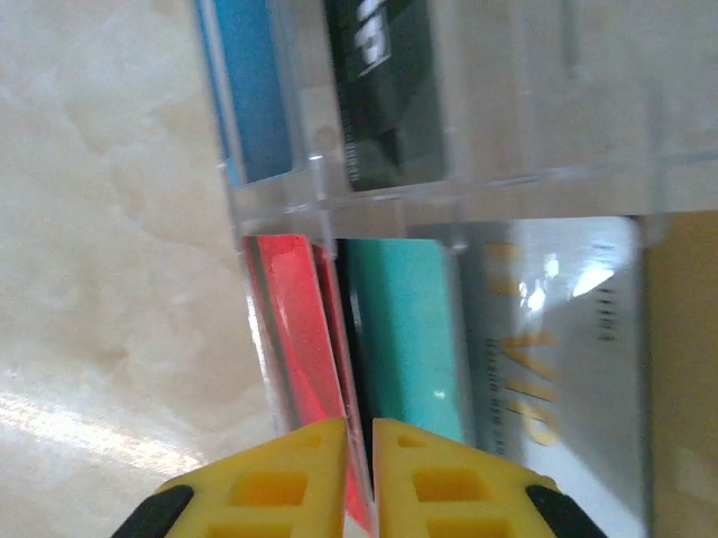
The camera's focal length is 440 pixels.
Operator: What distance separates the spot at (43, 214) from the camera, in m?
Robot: 0.146 m
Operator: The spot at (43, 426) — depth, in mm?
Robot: 158 mm
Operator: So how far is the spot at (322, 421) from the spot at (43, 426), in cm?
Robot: 13.1 cm
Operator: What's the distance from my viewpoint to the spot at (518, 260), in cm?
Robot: 8.9 cm
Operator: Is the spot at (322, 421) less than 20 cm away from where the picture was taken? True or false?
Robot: True
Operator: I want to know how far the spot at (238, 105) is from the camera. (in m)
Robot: 0.126 m
